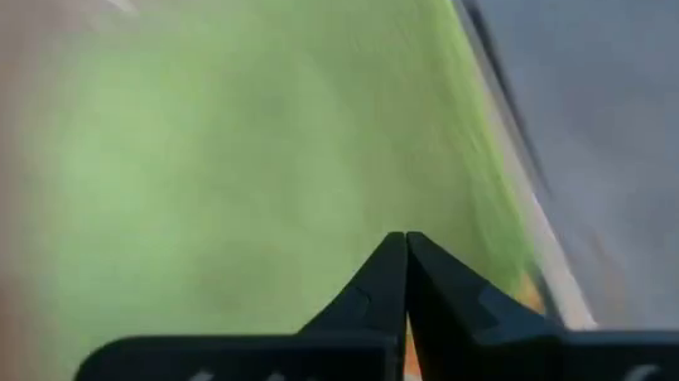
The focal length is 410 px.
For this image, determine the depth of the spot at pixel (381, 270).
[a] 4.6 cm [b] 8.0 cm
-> b
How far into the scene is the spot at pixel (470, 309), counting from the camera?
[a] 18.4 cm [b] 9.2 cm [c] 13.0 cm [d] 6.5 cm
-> d
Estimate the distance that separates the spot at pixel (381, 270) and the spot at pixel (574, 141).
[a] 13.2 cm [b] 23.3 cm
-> b
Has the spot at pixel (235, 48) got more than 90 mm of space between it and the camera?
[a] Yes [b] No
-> a
